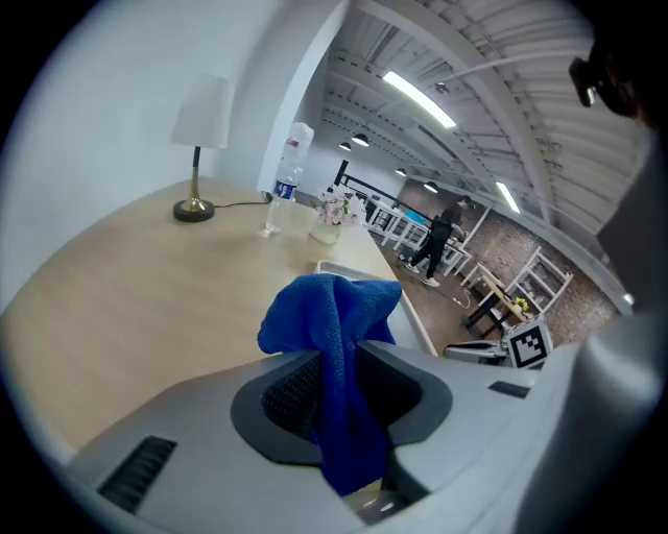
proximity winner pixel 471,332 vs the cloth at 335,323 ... The cloth at 335,323.
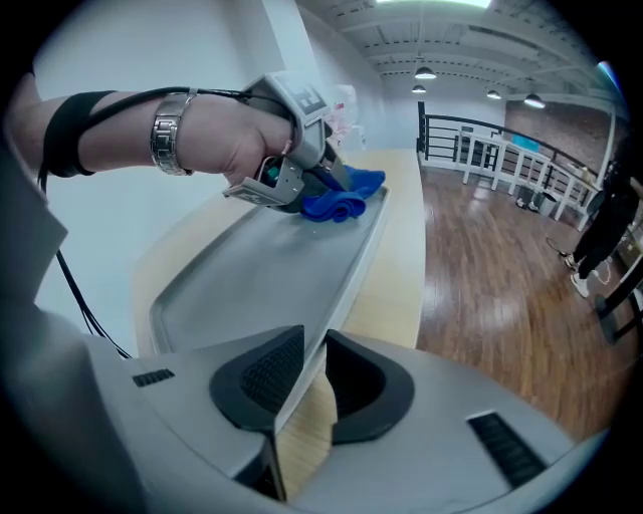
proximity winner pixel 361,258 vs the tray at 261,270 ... Pixel 361,258.
